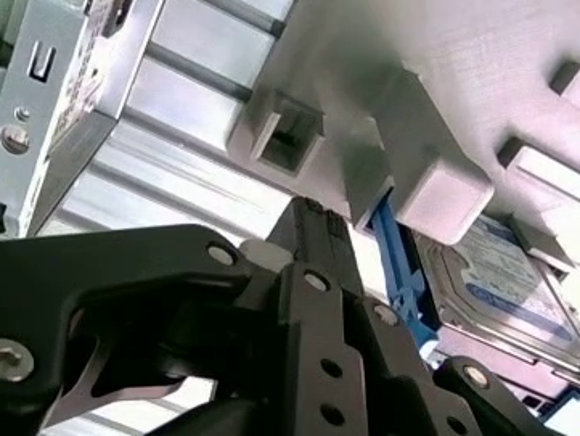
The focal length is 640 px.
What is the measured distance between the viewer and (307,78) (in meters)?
0.357

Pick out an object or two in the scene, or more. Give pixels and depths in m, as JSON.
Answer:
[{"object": "disk", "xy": [508, 282], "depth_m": 0.309}]

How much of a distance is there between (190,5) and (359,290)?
0.837ft

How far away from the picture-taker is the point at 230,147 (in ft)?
1.232

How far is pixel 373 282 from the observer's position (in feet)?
1.381

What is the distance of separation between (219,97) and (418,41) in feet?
0.367

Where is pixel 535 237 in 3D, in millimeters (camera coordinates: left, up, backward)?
(-144, -12, -378)

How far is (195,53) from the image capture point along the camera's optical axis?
0.355 meters

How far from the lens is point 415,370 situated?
112mm

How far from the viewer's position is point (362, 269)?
1.369 feet

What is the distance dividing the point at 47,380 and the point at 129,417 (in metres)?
0.435

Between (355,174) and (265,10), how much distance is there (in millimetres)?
104

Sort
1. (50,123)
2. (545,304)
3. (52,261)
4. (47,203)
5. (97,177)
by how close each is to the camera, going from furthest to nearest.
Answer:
(97,177) → (545,304) → (47,203) → (50,123) → (52,261)

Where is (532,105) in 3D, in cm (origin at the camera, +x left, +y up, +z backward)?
(-13.3, 6.1, -36.1)

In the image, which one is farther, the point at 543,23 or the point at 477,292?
the point at 543,23

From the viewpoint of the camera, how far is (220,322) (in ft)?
0.360

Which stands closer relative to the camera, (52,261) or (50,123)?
(52,261)

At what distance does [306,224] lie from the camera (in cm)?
15.3
